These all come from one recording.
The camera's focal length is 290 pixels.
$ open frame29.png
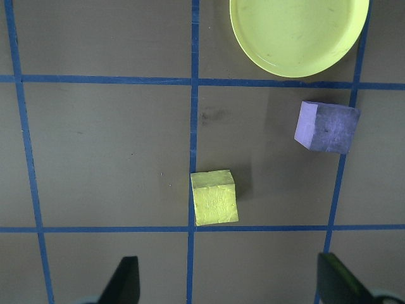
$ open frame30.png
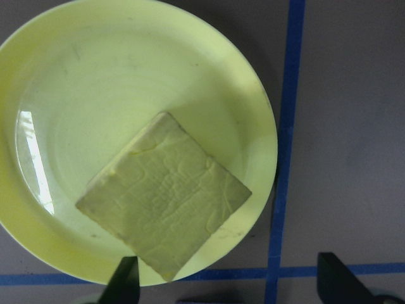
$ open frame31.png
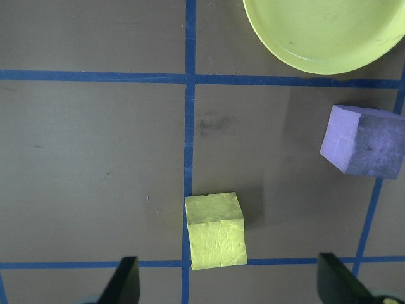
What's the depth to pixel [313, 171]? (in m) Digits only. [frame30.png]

0.211

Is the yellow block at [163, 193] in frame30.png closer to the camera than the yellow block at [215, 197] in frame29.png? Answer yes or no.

Yes

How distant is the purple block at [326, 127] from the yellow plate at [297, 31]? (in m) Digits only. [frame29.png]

0.136

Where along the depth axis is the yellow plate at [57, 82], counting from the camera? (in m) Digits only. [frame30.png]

0.180

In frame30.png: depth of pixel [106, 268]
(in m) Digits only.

0.205

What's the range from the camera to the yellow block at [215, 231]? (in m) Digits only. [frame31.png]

0.303

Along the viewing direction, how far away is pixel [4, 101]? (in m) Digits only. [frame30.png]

0.179

